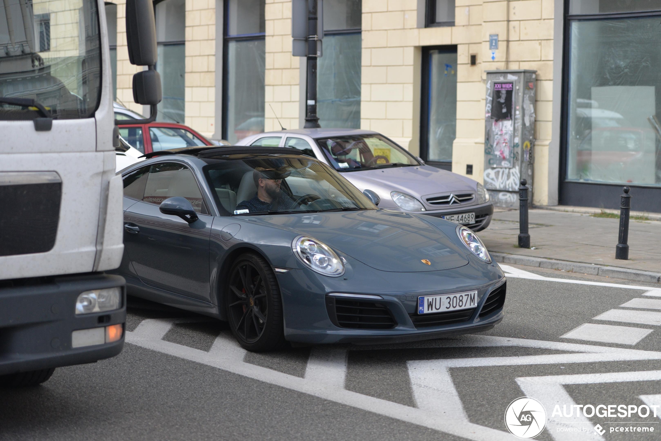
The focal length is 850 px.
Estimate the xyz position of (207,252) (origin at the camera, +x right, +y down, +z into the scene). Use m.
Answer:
(-0.87, 0.23, 5.97)

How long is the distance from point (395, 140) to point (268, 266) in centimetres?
1139

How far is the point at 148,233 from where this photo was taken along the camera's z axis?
6527 millimetres

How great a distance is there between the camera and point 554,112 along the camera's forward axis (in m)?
14.4

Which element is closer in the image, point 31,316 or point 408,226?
point 31,316

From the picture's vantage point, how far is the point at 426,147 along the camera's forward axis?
54.8ft

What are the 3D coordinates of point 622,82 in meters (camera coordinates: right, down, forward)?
(4.81, -2.28, 13.94)

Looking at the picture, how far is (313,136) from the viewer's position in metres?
10.9

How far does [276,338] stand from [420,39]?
11713 millimetres

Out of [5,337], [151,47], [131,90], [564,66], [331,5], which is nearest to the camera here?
[5,337]

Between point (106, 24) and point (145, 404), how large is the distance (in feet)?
6.66

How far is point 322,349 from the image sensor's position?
5.74 meters

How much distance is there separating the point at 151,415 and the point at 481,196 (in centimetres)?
657

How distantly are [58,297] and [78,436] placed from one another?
2.36ft

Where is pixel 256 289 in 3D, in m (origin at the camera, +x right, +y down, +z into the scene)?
(-0.49, 0.46, 5.60)

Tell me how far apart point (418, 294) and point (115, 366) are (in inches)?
77.5

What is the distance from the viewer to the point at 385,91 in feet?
55.0

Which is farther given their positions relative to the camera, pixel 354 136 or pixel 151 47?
pixel 354 136

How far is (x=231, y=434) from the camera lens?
13.6ft

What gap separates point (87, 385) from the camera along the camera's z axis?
496 cm

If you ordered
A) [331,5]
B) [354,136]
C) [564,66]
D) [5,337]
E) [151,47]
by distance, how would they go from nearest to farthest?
[5,337] < [151,47] < [354,136] < [564,66] < [331,5]

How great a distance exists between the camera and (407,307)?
524cm
